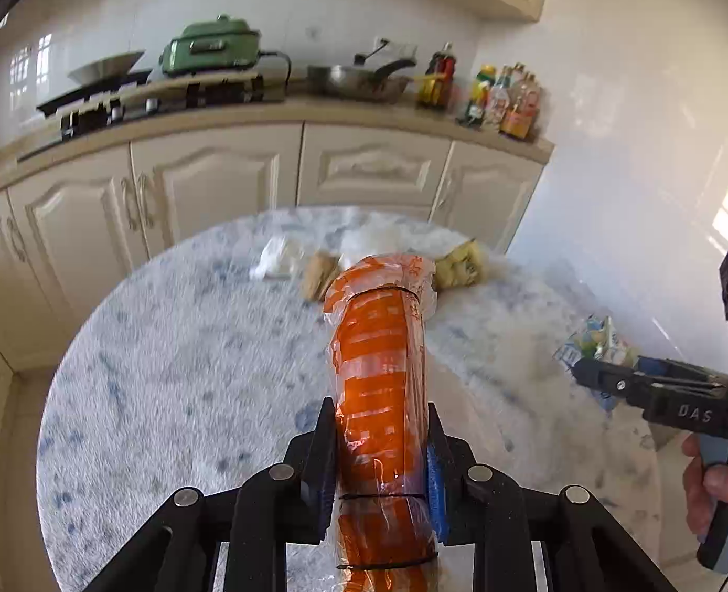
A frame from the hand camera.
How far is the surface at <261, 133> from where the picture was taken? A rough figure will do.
Approx. 64 centimetres

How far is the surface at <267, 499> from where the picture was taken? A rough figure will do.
Approx. 6 centimetres

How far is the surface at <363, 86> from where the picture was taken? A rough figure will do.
Approx. 78 centimetres

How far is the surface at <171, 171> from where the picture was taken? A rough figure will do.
Approx. 61 centimetres

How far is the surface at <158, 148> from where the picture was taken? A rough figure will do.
Approx. 56 centimetres

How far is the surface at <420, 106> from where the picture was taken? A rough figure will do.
Approx. 102 centimetres

